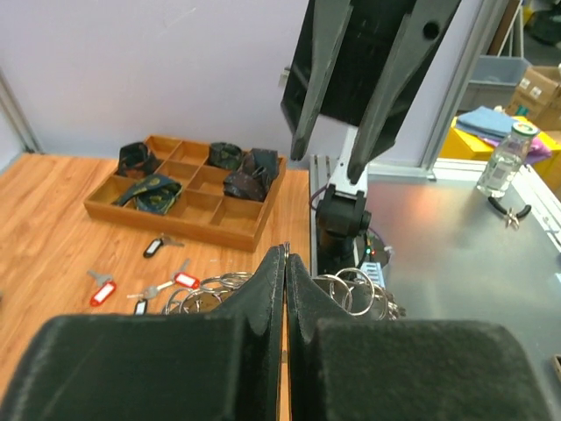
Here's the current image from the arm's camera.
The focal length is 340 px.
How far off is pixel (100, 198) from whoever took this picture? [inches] 27.6 inches
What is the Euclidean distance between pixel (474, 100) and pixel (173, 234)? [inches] 78.3 inches
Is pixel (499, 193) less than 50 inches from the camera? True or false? True
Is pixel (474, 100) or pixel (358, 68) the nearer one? Pixel (358, 68)
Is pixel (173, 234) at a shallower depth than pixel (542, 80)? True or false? True
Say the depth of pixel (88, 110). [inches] 32.3 inches
